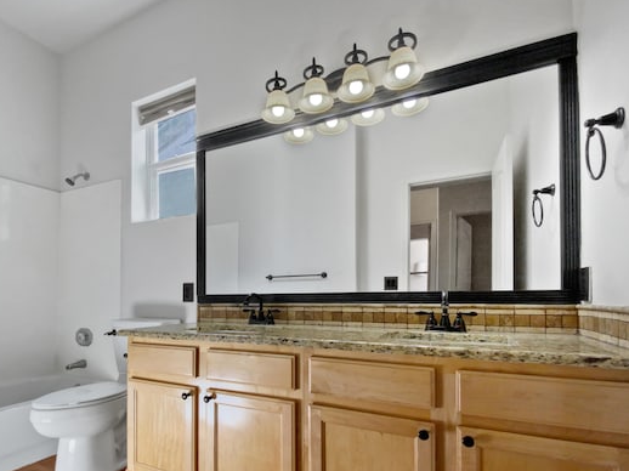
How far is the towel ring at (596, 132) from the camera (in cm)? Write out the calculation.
Opposite edges: (620, 106), (591, 180)
Physical size: about 23.3 cm
Apparent size = sqrt((620 - 591)^2 + (180 - 106)^2) = 79 px
Focal length: about 360 px
Distance = focal length * physical size / apparent size = 360 * 23.3 / 79 = 106.2 cm
